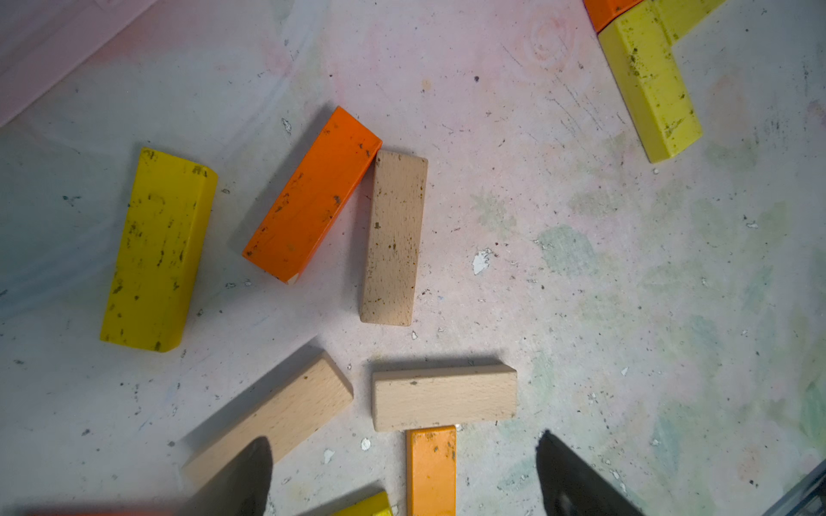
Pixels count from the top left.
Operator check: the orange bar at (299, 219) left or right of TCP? Left
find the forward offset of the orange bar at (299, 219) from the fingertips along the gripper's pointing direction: 8.4 centimeters
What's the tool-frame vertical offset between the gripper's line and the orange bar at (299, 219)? 4.5 centimeters up
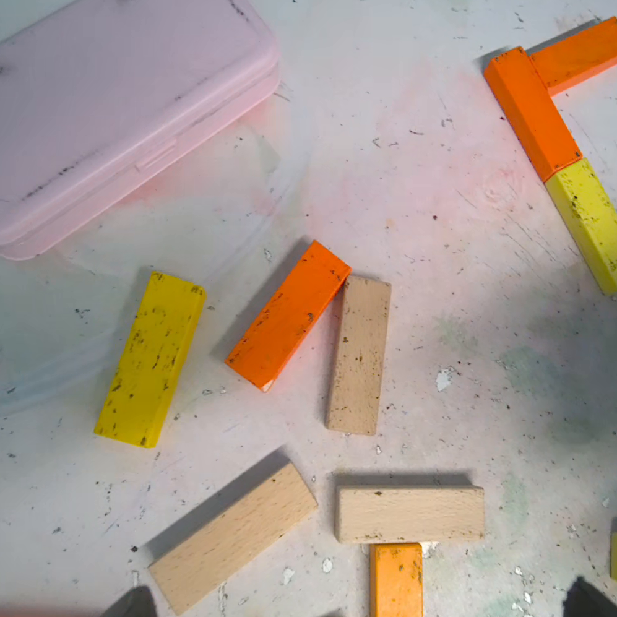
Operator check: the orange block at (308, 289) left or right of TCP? Left
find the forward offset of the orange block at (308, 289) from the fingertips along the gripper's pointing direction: 17.6 centimeters
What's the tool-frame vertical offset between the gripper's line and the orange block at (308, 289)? 0.8 centimeters up
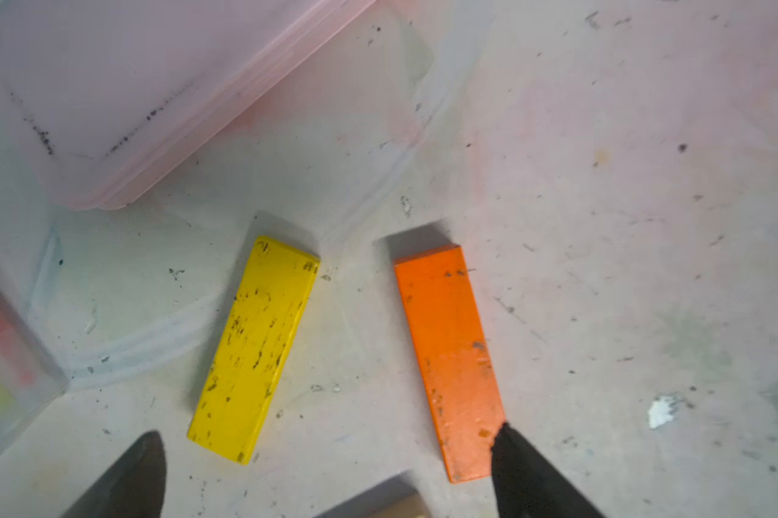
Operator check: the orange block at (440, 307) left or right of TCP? Right
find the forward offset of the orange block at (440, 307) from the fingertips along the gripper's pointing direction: 6.9 centimeters
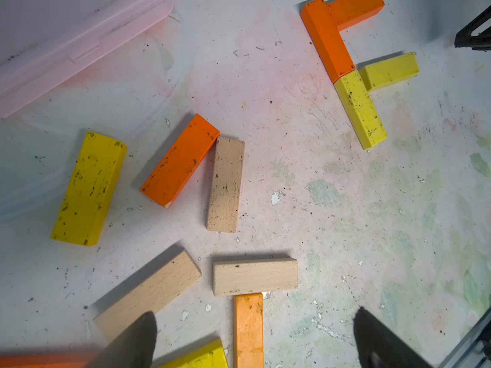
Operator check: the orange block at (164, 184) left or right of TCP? Left
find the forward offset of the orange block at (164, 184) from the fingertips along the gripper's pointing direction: 11.3 centimeters
